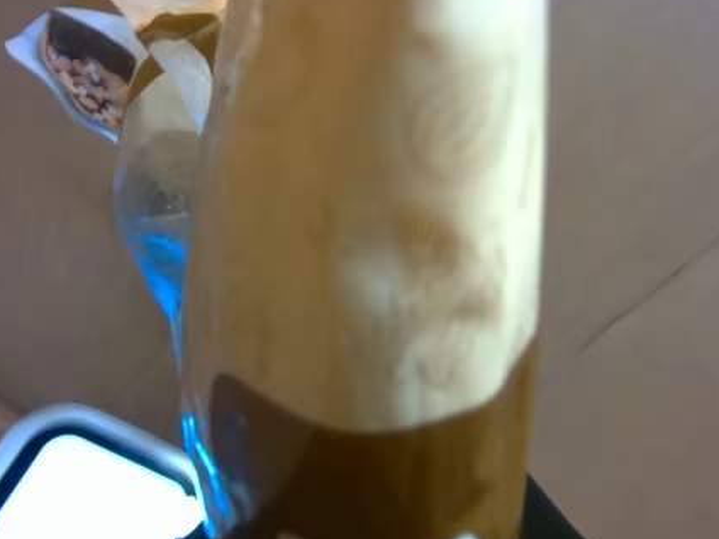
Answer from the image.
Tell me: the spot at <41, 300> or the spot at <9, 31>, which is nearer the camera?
The spot at <9, 31>

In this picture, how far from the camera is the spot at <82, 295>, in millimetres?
Roughly 283 millimetres

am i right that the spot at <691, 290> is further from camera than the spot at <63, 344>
No

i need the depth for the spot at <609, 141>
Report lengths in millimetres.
Roughly 199 millimetres

